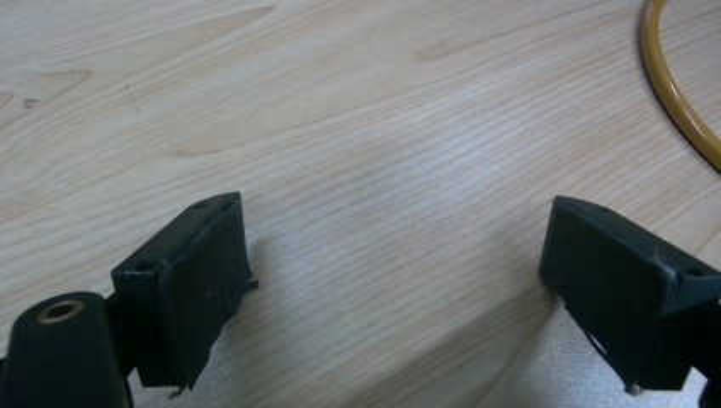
What is the true 3D distance from the surface at <541, 381> to the surface at <505, 204>? A rough figure will do.
2 in.
Camera-to-surface at <230, 379> range?
1: 1 in
2: 4 in
3: 2 in
2
Pick the farther one: the surface at <541, 381> or the surface at <505, 204>.
1: the surface at <505, 204>
2: the surface at <541, 381>
1
How far does the surface at <344, 92> lie from the point of view of this shot?
1: 6 in
2: 3 in
1
